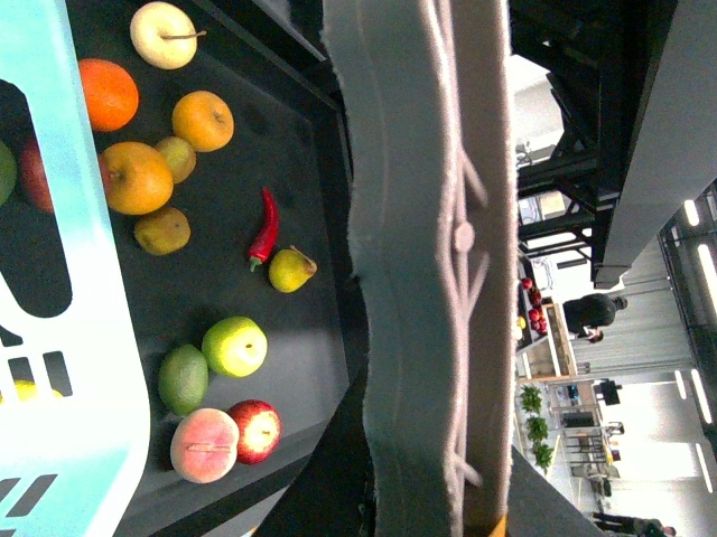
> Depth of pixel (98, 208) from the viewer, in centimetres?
The depth is 20.2 cm.
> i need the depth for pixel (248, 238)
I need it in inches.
Looks like 28.6 in.
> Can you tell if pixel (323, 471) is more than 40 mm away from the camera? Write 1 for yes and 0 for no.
1
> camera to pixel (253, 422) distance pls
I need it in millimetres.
Estimated at 583 mm.
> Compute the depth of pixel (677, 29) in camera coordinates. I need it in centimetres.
Looks like 26.2 cm.
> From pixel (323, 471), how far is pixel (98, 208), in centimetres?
Somewhere around 18.7 cm.
